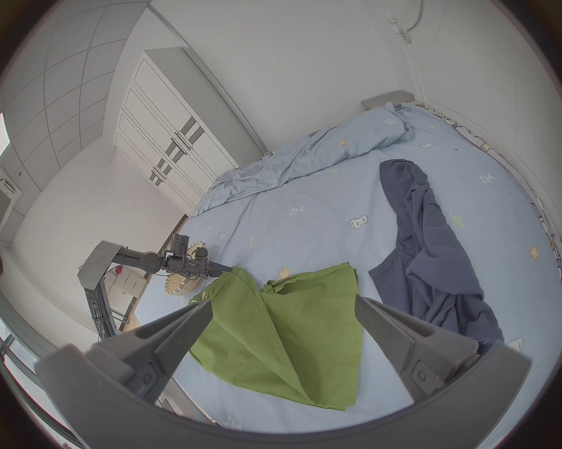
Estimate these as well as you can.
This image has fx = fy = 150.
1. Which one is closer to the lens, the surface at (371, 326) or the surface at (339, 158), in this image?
surface at (371, 326)
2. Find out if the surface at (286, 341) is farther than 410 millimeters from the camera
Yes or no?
No.
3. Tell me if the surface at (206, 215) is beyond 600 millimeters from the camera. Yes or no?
Yes.
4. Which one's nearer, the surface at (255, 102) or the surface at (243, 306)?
surface at (243, 306)
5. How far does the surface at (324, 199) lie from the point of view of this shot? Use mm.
503
